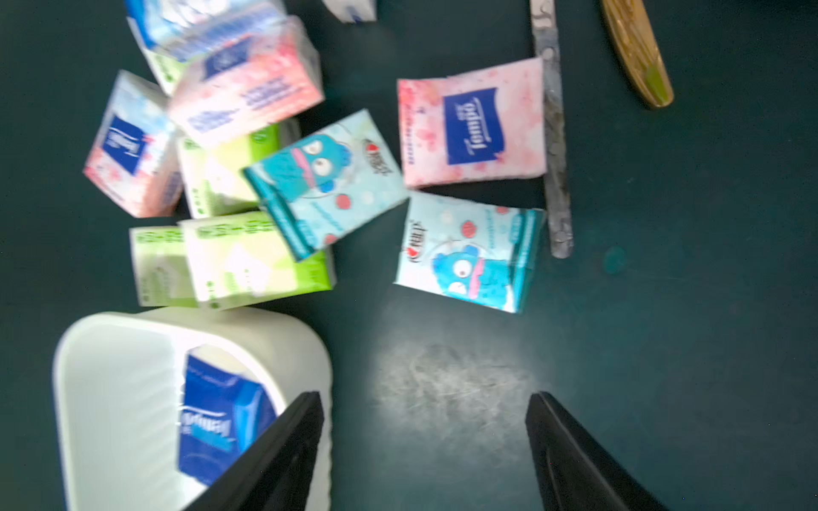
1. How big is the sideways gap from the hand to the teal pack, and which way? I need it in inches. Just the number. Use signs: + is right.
0.9
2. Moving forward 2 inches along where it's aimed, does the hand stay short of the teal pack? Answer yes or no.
yes
